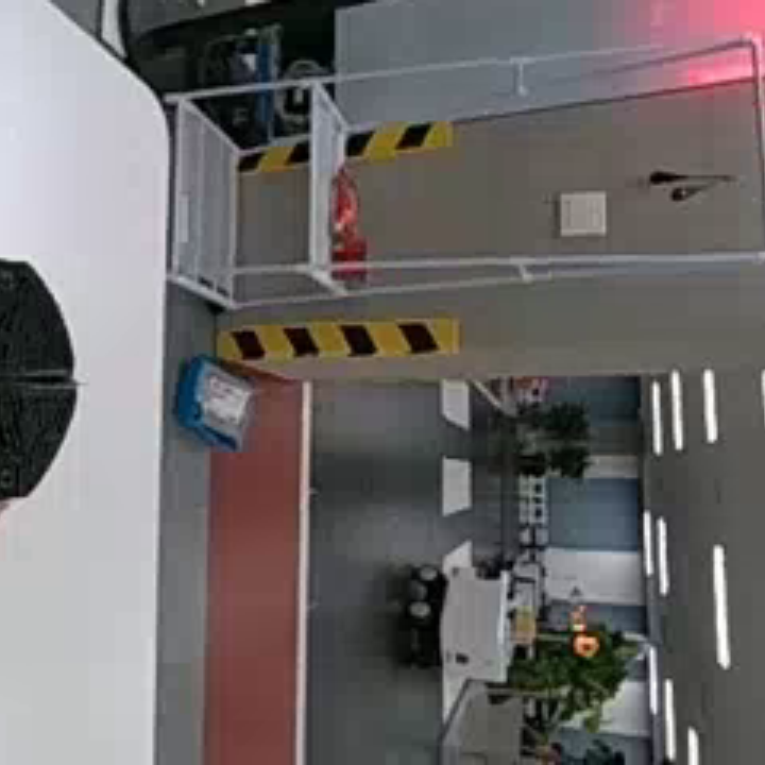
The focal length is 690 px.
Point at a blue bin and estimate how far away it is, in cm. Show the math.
Location: (192, 393)
Edges: (201, 441), (222, 367)
Span in the image = √((222 - 201)² + (441 - 367)²) = 77 px
Actual span ≈ 23.4 cm
Depth = focal length · actual span / span in the image = 690 · 23.4 / 77 = 209.7 cm
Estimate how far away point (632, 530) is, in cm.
1341.2
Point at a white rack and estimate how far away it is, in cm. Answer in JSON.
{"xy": [320, 173], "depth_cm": 190.5}
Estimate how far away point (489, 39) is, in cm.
214.5
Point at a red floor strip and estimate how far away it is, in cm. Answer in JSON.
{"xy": [250, 607], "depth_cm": 250.6}
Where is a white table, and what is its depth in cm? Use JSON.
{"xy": [62, 639], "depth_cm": 42.8}
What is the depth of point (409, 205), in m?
2.123
